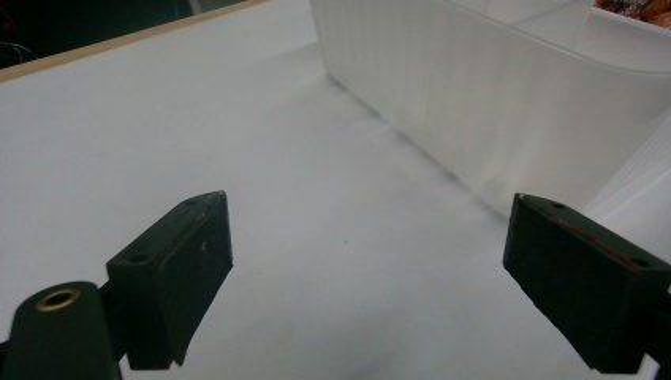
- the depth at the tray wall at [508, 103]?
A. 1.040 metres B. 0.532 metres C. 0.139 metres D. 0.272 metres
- C
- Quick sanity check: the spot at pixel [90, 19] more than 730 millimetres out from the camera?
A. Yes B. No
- A
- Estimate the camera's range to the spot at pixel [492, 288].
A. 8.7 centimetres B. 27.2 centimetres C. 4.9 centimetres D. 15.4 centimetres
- D
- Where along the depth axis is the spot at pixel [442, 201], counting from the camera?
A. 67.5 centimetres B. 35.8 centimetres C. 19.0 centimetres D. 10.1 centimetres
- C
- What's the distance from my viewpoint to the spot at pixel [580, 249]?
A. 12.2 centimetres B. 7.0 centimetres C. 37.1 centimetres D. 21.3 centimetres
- B
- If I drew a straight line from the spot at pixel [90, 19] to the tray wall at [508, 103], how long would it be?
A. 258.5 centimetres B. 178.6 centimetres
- B
